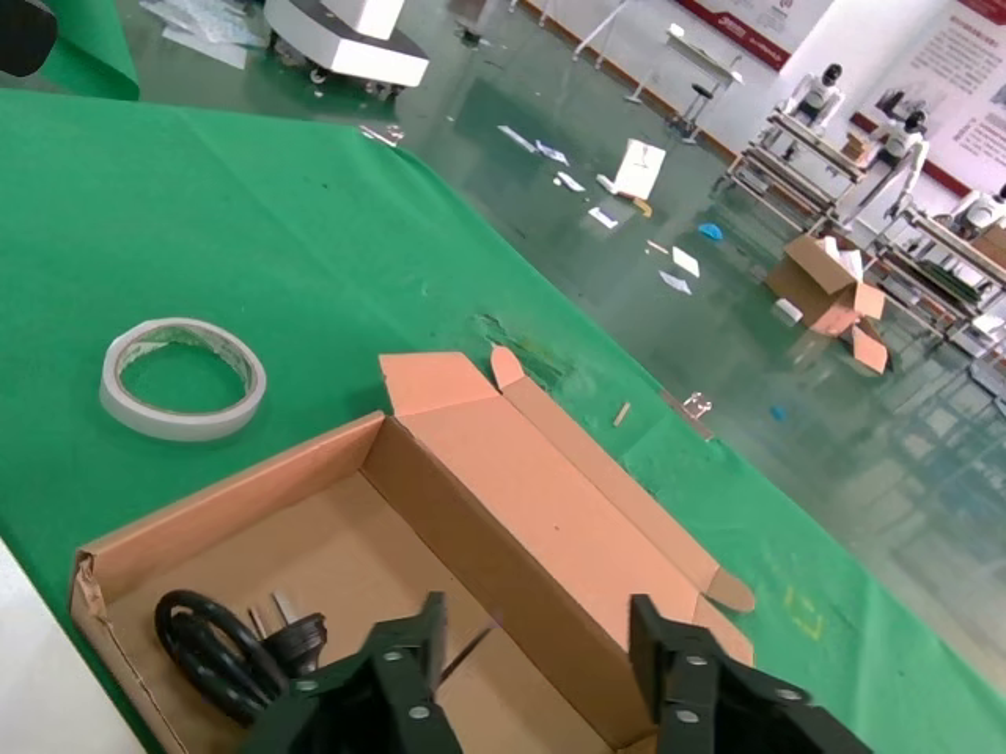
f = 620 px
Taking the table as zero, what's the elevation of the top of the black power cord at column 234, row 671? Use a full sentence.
The top of the black power cord at column 234, row 671 is 1.9 cm above the table.
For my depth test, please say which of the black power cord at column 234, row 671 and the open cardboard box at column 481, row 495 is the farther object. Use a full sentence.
As for the black power cord at column 234, row 671 and the open cardboard box at column 481, row 495, the farther away is the open cardboard box.
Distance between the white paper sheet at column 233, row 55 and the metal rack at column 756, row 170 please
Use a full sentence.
The 3D distance between the white paper sheet at column 233, row 55 and the metal rack at column 756, row 170 comes to 518.3 cm.
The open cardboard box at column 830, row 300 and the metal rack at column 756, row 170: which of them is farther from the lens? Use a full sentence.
Seen from the camera, of the open cardboard box at column 830, row 300 and the metal rack at column 756, row 170 the further one is the metal rack.
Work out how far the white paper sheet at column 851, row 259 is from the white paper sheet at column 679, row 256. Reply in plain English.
Straight-line distance, the white paper sheet at column 851, row 259 to the white paper sheet at column 679, row 256: 103.6 cm.
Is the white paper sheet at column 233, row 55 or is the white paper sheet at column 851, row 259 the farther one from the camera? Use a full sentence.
Between the white paper sheet at column 233, row 55 and the white paper sheet at column 851, row 259, the one lying at greater depth is the white paper sheet at column 851, row 259.
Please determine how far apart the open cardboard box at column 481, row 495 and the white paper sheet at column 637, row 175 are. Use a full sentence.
As the crow flies, the open cardboard box at column 481, row 495 to the white paper sheet at column 637, row 175 is 377.4 cm.
